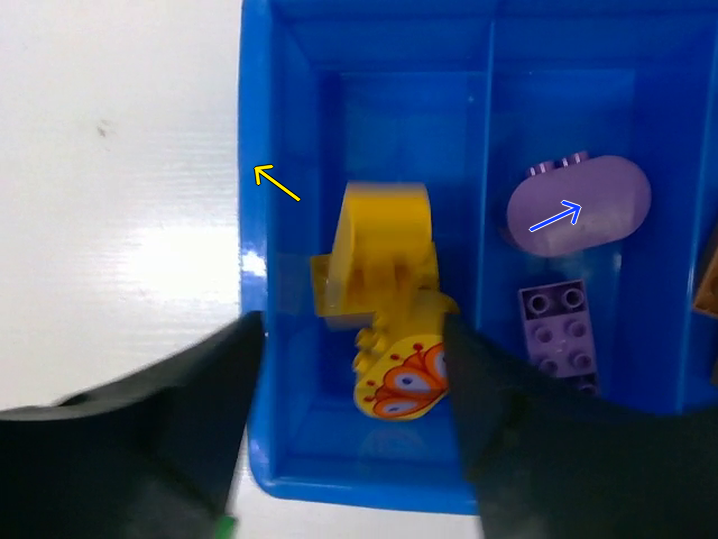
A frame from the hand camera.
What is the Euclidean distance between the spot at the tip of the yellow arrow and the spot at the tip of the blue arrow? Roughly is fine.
0.14m

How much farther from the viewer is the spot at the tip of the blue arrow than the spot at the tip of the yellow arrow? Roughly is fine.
0.03m

